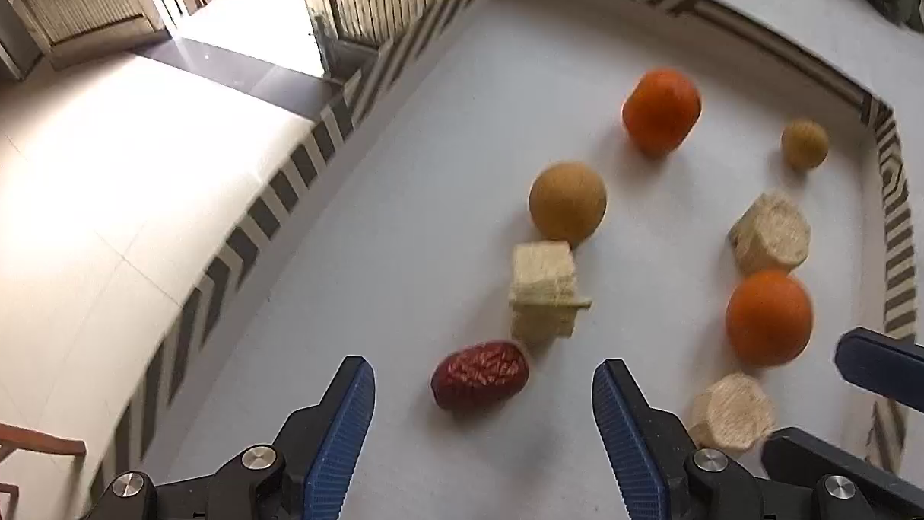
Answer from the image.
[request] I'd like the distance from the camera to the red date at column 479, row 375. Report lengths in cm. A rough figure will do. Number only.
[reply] 13
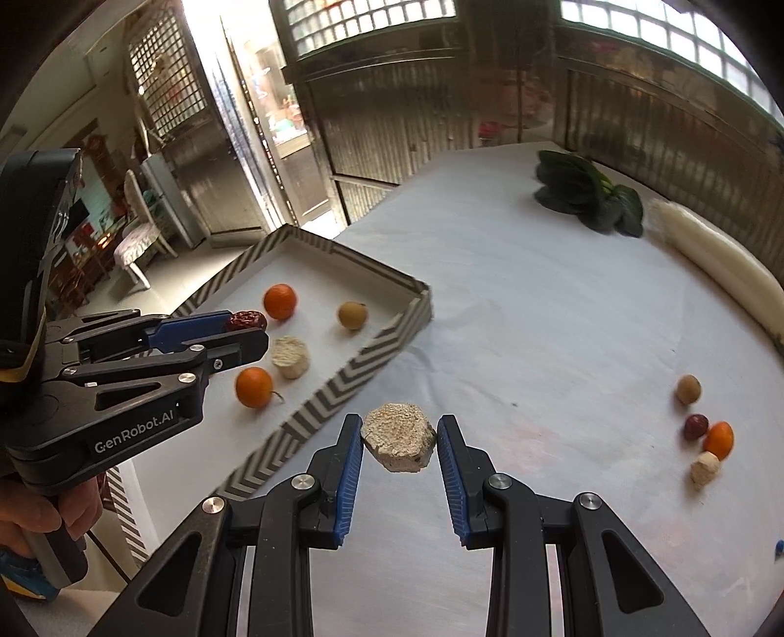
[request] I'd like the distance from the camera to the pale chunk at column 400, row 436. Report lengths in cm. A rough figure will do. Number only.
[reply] 11
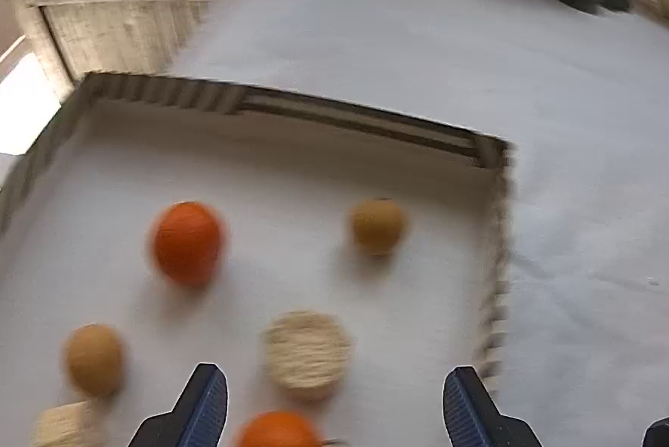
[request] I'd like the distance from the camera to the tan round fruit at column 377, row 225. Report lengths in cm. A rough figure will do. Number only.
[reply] 19
